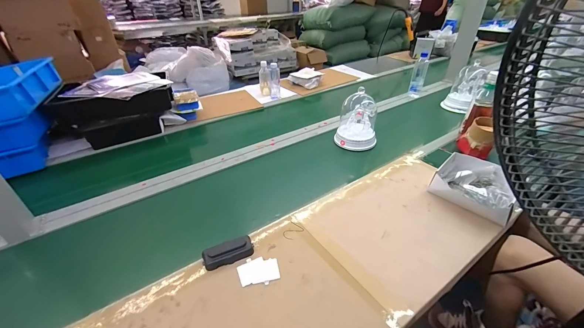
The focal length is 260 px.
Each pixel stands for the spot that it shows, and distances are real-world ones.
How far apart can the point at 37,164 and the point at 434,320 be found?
1.521m

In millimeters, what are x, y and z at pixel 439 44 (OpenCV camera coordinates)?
(1205, -975, 2128)

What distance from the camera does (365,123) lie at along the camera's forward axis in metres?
0.957

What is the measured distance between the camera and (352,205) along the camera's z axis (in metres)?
0.696

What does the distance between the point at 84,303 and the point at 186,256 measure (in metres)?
0.219

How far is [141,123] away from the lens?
1058mm

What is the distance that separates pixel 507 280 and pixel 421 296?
37.0 cm

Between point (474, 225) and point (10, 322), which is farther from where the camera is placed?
point (474, 225)

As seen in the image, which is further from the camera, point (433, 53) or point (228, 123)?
point (433, 53)

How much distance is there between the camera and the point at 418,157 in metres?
0.890

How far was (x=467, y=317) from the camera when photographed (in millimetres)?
919

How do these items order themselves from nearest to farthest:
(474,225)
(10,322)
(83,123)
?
(10,322) < (474,225) < (83,123)

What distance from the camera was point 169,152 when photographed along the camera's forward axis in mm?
1075

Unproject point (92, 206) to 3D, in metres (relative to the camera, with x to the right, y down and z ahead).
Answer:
(-0.545, 0.116, 0.712)

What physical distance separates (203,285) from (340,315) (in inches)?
10.60

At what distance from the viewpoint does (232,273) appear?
0.537 meters

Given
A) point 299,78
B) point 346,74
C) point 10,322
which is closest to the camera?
point 10,322

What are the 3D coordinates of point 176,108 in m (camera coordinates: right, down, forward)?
(-0.495, -0.237, 1.115)

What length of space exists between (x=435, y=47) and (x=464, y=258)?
2.134 meters

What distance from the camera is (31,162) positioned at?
84.0 centimetres

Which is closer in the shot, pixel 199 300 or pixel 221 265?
pixel 199 300

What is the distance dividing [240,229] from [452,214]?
0.580 metres

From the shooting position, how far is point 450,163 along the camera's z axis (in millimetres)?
790
